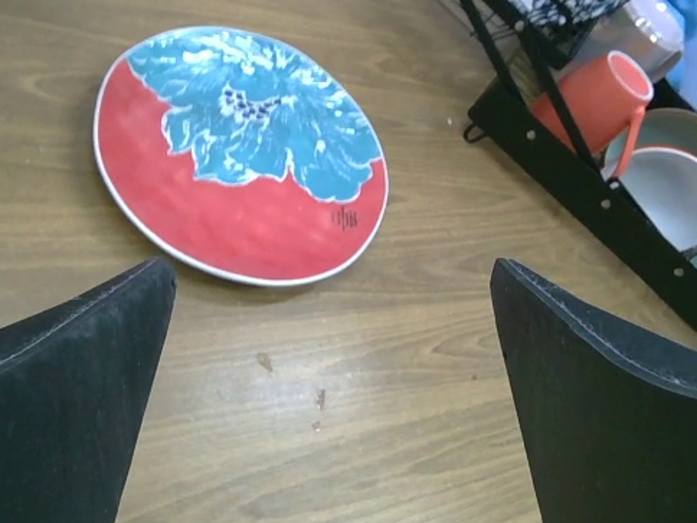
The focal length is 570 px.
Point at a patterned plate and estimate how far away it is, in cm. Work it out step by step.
Location: (238, 156)
Endpoints: (97, 108), (385, 204)
Size in the image = √((385 − 97)² + (204 − 108)²) = 304 px
Physical size ≈ 21.1 cm
Depth = focal length × physical size / size in the image = 570 × 21.1 / 304 = 39.6 cm
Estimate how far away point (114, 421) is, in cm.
11.4
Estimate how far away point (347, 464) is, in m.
0.35
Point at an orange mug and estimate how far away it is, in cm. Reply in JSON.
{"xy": [608, 91], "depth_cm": 50.5}
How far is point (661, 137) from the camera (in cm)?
58.6
